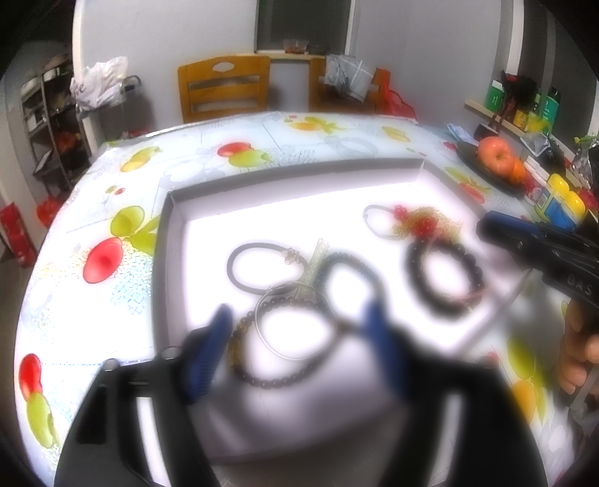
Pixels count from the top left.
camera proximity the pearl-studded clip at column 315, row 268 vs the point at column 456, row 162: the pearl-studded clip at column 315, row 268
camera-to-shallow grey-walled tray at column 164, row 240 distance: 5.6 in
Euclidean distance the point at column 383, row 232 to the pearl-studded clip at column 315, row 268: 3.3 in
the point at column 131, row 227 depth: 7.3 in
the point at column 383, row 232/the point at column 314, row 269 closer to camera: the point at column 314, row 269
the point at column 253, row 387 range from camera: 4.3 in
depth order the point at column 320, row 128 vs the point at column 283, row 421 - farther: the point at column 320, row 128
